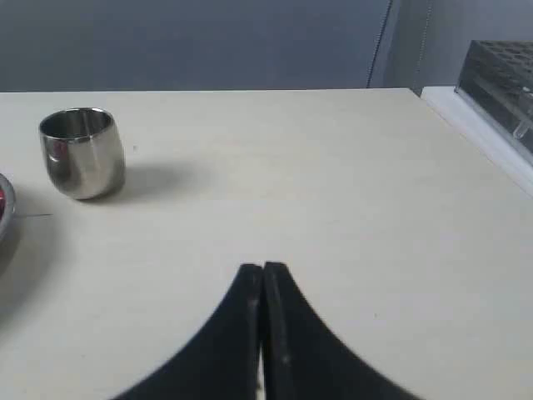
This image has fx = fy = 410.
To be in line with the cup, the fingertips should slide 17cm left.
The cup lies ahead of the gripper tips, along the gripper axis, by 27cm.
